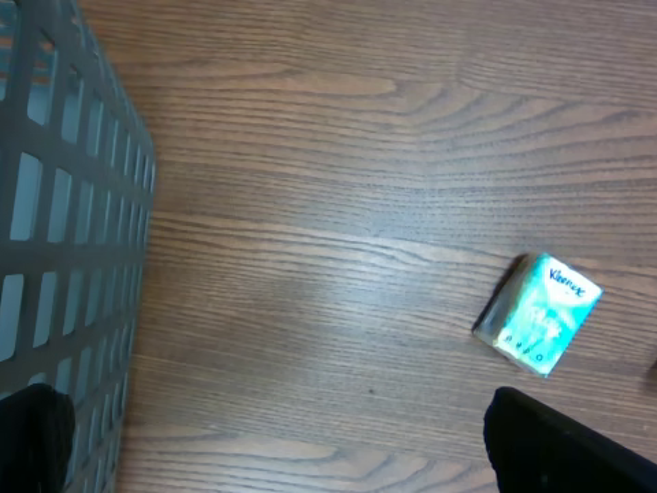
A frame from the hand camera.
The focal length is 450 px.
1. To get my fingers lined up with the Kleenex pack at pixel <539, 308>, which way and how far do I move sideways (centimetres)? Number only. Use signs: + is right.
18.4
2. How far ahead of the fingertips, along the approach axis, is the Kleenex pack at pixel <539, 308> (centimetres)? Number only.
18.6
